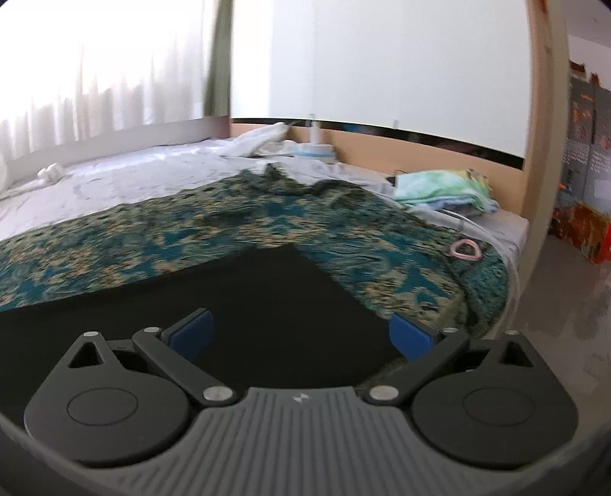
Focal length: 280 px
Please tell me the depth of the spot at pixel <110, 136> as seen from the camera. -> 129.8cm
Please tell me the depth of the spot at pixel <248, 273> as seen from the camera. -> 32.3cm
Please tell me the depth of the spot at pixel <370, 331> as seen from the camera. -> 24.0cm
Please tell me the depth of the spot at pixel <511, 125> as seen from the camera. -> 50.3cm
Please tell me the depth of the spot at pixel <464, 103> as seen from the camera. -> 58.6cm
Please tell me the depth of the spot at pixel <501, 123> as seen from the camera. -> 52.3cm
